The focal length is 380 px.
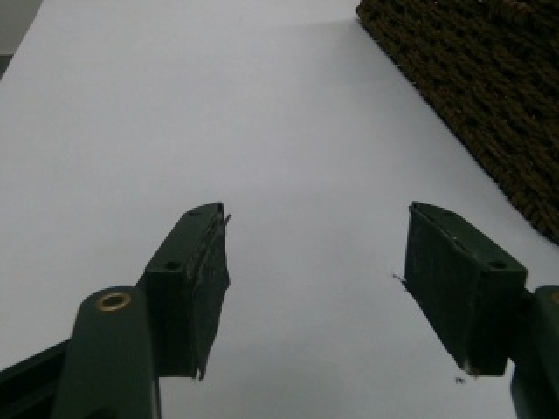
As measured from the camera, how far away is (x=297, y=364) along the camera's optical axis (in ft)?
0.463

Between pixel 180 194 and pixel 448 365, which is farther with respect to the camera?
pixel 180 194

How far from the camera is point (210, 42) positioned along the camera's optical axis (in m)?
0.299

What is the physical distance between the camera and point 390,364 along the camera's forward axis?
5.61 inches

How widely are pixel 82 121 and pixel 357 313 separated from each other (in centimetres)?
19.4

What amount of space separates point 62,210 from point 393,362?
6.50 inches

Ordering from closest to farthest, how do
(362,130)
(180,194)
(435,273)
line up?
(435,273), (180,194), (362,130)

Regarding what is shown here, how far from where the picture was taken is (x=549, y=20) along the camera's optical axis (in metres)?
0.169

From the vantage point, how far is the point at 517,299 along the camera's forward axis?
7.5 cm

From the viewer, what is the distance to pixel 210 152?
0.215 metres

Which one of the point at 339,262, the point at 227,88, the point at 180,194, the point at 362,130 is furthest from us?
the point at 227,88

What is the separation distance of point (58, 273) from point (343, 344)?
0.404 ft

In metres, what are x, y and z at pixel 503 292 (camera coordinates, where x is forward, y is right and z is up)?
(0.074, 0.044, -0.016)

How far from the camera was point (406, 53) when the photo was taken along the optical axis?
10.68 inches

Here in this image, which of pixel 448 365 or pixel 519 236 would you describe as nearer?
pixel 448 365

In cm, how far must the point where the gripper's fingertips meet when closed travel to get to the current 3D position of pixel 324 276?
5.8

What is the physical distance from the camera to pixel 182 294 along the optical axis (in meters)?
0.070

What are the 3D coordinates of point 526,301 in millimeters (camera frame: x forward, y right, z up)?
(74, 49, -18)

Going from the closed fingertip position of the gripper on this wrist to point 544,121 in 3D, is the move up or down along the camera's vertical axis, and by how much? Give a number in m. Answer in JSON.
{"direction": "up", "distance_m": 0.049}

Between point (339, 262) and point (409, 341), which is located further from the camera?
point (339, 262)

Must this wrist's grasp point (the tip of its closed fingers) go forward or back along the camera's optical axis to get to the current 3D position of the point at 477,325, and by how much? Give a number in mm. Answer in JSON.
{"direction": "back", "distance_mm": 37}

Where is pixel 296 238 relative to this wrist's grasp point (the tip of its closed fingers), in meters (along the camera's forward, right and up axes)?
(0.065, -0.001, -0.006)

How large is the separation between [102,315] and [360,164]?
0.173 m

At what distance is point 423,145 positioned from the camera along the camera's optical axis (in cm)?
22.8

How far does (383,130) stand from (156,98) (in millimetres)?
147

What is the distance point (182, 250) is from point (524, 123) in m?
0.186

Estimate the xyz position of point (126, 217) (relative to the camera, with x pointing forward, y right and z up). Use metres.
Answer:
(0.183, -0.074, -0.004)
